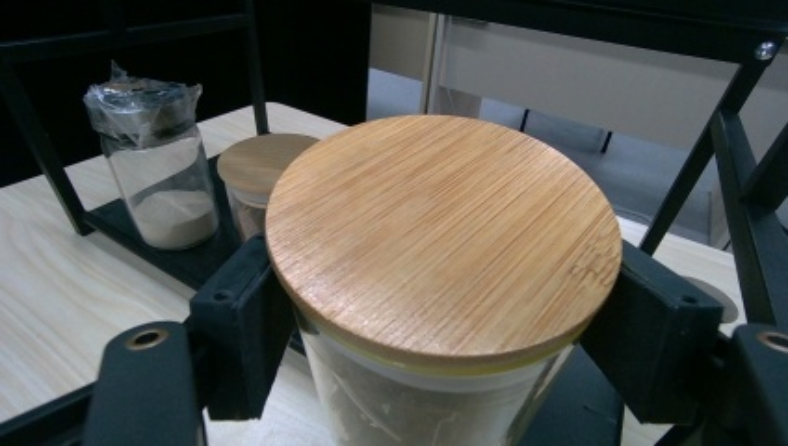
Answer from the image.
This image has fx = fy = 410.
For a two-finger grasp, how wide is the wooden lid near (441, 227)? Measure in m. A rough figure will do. 0.06
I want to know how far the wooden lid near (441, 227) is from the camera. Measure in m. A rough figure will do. 0.07
